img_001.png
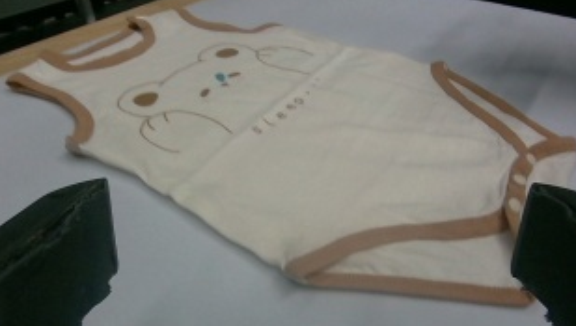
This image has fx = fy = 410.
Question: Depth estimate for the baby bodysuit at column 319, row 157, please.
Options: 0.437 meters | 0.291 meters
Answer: 0.291 meters

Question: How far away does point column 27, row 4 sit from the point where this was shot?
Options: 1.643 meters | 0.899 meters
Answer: 1.643 meters

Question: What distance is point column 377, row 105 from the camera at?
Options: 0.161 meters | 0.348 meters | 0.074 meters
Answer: 0.348 meters

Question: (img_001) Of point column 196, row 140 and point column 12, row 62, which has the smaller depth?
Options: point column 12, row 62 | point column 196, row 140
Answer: point column 196, row 140

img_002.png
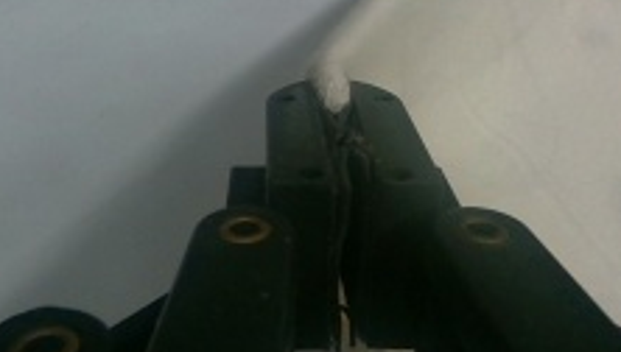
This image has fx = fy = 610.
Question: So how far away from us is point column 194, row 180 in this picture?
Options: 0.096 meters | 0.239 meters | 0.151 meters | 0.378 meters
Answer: 0.151 meters

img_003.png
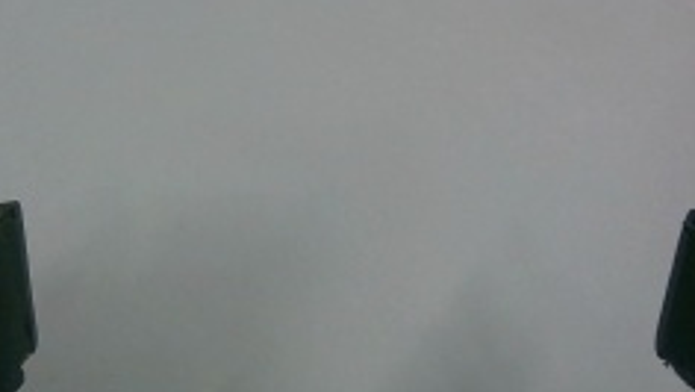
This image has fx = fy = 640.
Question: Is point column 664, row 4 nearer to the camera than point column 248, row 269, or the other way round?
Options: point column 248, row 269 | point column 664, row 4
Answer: point column 248, row 269

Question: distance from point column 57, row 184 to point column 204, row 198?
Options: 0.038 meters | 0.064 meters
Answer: 0.038 meters

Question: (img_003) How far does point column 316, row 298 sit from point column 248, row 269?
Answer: 0.018 meters

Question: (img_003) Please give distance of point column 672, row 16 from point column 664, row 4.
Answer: 0.007 meters

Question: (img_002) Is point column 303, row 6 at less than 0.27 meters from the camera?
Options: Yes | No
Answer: Yes

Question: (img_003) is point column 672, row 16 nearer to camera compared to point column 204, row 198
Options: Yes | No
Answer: No

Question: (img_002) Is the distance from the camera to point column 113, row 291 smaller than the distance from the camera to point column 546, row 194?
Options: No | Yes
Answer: Yes

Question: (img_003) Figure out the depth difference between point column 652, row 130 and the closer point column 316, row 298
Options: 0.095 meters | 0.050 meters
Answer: 0.050 meters

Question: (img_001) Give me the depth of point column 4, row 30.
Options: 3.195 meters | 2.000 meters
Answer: 2.000 meters

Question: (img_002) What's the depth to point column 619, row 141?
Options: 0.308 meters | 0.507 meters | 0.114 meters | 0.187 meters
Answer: 0.187 meters

